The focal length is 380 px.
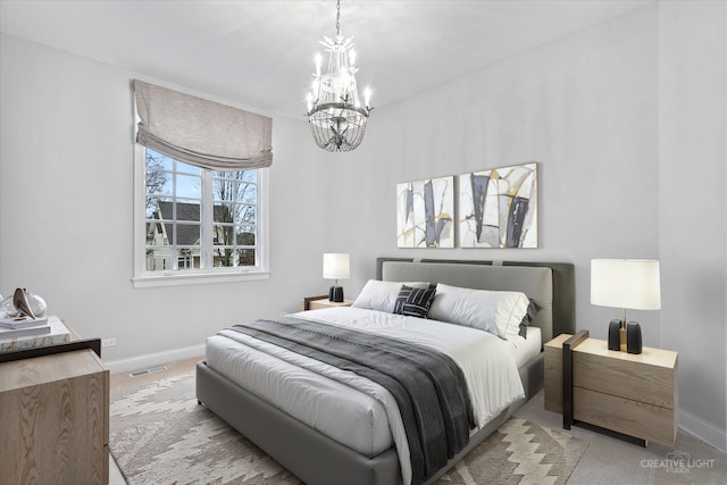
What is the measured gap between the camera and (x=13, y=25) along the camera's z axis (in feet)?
9.71

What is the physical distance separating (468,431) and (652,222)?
202cm

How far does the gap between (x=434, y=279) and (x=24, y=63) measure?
4022 millimetres

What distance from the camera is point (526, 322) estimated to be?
122 inches

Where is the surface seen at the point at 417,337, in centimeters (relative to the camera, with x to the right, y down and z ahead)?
(36, 64, 256)

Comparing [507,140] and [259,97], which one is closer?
[507,140]

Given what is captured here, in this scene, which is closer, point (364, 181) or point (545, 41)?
point (545, 41)

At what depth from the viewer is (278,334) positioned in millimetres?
2658

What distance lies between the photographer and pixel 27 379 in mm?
1659

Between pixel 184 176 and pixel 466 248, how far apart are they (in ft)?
10.1

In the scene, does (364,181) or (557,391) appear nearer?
(557,391)

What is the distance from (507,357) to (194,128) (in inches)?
146

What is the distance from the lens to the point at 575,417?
2439 millimetres

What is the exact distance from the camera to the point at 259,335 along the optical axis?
269 centimetres

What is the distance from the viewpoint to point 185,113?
3998 millimetres

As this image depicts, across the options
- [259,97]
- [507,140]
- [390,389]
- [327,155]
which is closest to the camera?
[390,389]

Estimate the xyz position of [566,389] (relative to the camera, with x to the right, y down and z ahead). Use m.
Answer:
(1.30, 0.94, 2.44)

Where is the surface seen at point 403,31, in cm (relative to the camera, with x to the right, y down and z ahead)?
(32, -167, 302)

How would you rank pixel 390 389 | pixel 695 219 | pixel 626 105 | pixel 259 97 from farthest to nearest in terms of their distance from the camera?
pixel 259 97, pixel 626 105, pixel 695 219, pixel 390 389

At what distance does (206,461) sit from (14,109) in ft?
10.4

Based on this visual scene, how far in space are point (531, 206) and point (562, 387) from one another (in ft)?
5.06

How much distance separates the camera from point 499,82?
3576mm

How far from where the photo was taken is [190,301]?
411cm
